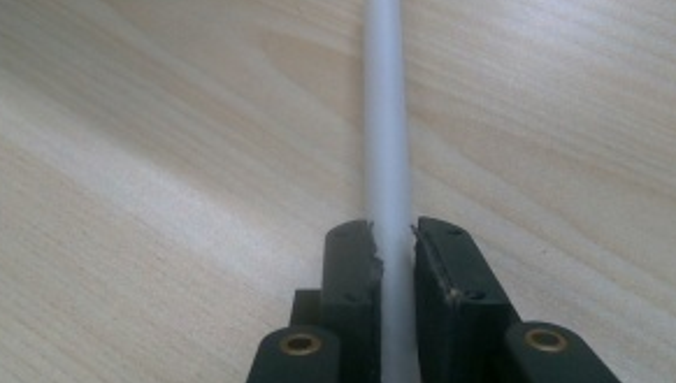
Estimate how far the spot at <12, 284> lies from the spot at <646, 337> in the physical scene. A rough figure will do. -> approximately 15 cm
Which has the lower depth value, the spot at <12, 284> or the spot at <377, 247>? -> the spot at <377, 247>
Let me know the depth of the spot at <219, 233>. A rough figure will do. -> approximately 12 cm
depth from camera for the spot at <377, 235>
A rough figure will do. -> approximately 10 cm
